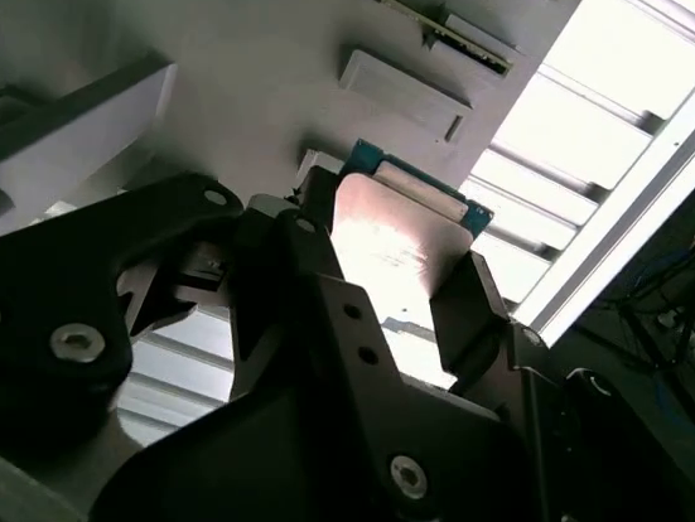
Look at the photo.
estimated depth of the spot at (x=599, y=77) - 22.0 cm
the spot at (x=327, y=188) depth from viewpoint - 13.6 cm
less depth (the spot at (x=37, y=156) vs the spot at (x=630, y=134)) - the spot at (x=37, y=156)
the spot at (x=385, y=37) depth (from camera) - 21.0 cm
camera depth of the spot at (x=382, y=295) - 15.3 cm
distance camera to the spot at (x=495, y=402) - 9.9 cm
